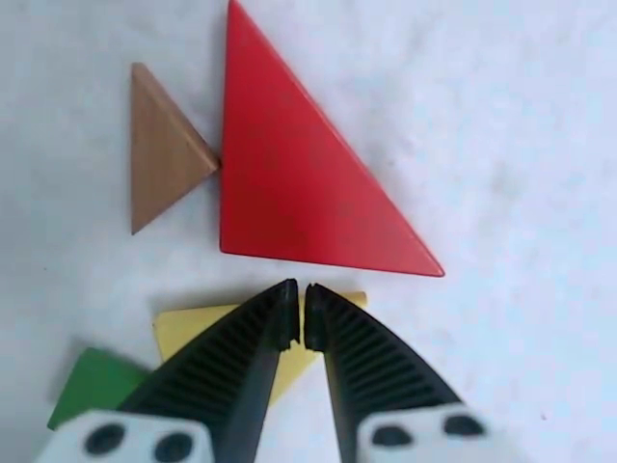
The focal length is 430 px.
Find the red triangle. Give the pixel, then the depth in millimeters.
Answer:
(299, 193), 119 millimeters

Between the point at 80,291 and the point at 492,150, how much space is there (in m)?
0.13

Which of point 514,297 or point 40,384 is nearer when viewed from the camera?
point 514,297

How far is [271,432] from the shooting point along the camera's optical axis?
6.17 inches

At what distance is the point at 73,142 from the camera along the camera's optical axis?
0.12 m

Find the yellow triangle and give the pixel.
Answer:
[193,327]

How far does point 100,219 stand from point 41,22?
0.179 feet

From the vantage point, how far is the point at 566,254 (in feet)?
0.42

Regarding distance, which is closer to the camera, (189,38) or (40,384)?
(189,38)

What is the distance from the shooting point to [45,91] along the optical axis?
0.391ft

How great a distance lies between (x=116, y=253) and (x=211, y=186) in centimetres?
3.8

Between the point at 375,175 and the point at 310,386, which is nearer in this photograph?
the point at 375,175

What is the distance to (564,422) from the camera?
0.486 feet

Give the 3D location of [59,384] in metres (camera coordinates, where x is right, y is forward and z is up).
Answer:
(-0.091, 0.154, -0.054)

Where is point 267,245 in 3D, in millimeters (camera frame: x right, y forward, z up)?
(-15, 125, -4)

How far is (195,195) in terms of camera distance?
0.418ft

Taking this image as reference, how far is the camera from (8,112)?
0.399 feet

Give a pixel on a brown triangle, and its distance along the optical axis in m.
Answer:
(159, 149), 0.115 m

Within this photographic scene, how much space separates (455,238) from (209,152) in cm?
7.4

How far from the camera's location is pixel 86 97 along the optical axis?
119mm
